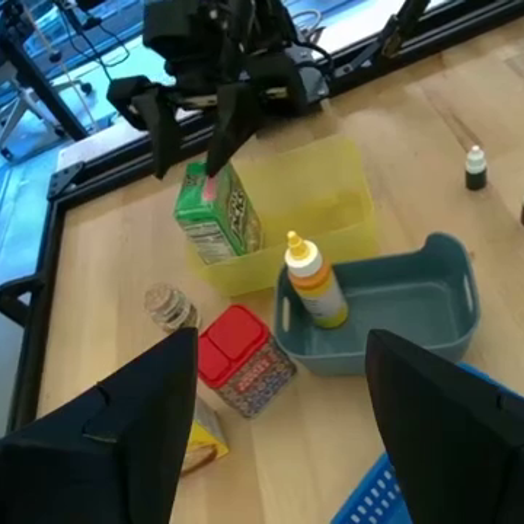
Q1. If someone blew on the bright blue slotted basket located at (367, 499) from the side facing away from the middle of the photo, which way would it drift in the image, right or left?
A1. left

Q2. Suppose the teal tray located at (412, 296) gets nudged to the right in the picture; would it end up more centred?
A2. no

